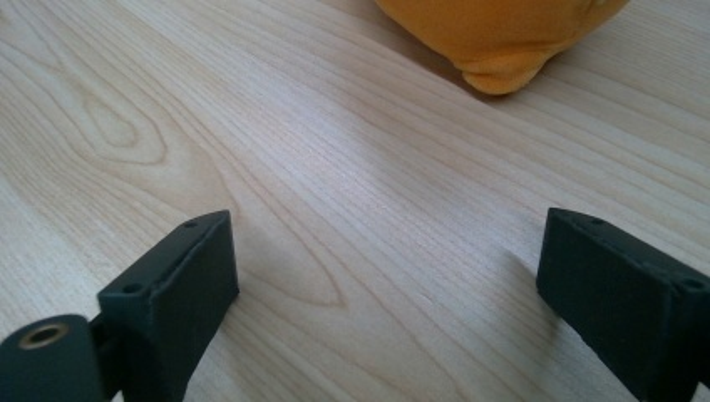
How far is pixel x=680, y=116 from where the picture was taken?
Maybe 0.131 m.
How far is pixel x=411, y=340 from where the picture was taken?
Maybe 0.094 m.
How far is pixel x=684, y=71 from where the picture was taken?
Maybe 0.142 m.
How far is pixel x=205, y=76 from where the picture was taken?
Maybe 0.140 m.
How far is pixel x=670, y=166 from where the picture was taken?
Maybe 0.120 m.
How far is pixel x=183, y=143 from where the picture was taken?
Maybe 0.125 m.
